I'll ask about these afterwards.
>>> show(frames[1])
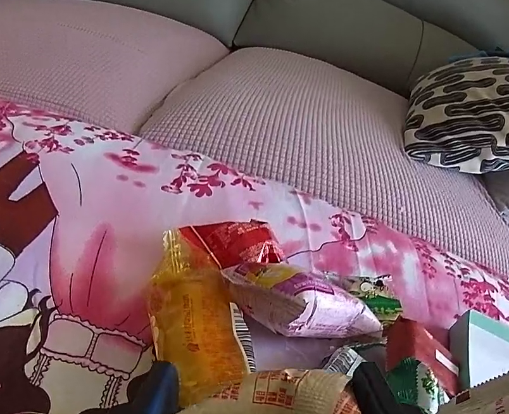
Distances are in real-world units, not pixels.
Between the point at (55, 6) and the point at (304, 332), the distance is 89.6 centimetres.
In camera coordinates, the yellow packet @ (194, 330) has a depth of 17.9 centimetres.
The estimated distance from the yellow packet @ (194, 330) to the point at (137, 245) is 11.1 centimetres.
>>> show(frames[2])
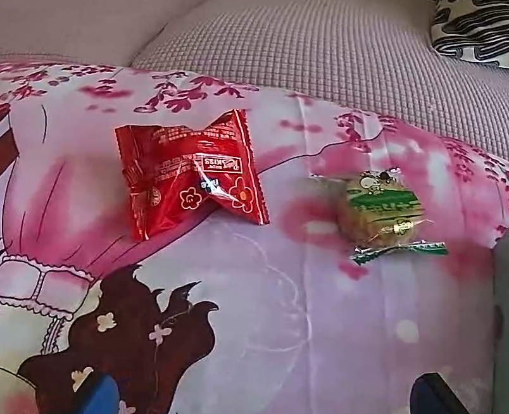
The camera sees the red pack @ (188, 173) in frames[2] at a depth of 20.3 centimetres.
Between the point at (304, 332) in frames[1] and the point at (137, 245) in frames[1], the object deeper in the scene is the point at (137, 245) in frames[1].
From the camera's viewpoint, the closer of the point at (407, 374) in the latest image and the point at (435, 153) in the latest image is the point at (407, 374) in the latest image.
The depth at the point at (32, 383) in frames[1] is 17.3 centimetres.
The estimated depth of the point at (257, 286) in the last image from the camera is 19.9 centimetres.
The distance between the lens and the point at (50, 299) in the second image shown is 18.1 centimetres.
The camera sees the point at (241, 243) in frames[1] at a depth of 24.4 centimetres.
